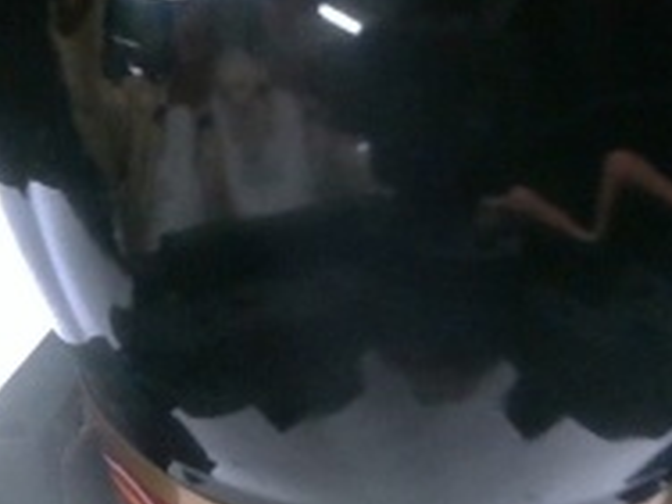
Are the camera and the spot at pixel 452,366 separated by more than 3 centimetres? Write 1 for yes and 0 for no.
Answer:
1
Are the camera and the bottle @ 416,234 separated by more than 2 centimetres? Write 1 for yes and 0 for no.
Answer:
1
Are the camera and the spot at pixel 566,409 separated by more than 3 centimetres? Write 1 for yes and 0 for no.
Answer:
1
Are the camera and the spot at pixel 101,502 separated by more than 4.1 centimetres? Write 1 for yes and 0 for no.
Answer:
1
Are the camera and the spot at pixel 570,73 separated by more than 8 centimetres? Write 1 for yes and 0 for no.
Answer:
0
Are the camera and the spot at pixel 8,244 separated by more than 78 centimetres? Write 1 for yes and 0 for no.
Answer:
0
